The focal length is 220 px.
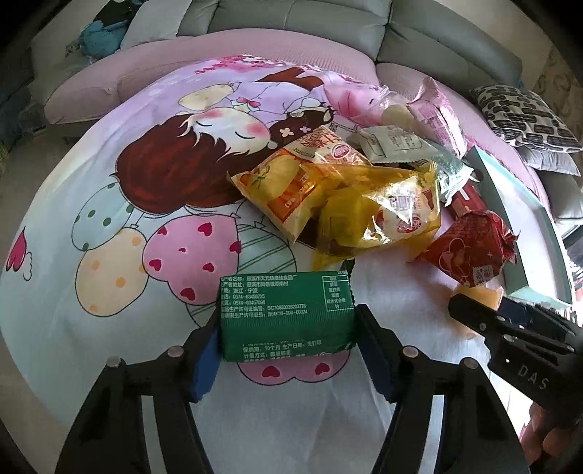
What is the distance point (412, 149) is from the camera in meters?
0.15

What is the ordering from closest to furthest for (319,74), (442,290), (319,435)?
(319,435) < (442,290) < (319,74)

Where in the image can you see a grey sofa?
(291, 18)

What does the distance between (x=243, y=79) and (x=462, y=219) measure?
31.3 cm

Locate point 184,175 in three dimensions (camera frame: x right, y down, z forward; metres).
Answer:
(-0.083, -0.059, 0.154)

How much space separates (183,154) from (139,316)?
13.4 centimetres

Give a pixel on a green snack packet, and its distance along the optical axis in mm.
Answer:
(286, 313), 101 mm

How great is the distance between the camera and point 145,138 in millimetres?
167

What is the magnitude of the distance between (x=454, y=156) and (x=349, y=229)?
0.16 metres

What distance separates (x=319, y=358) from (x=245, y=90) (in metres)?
0.28

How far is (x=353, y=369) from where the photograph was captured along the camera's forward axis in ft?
0.38

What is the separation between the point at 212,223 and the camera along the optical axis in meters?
0.14

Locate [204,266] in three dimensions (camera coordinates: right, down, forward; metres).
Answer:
(-0.052, 0.009, 0.128)

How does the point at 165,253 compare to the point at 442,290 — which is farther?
the point at 442,290

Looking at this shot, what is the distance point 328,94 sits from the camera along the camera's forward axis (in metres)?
0.25

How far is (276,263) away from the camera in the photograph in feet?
0.45

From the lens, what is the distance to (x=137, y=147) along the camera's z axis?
16.0 cm

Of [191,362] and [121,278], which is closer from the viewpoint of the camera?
[191,362]

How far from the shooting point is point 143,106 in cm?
19.6

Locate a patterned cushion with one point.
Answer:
[525,113]
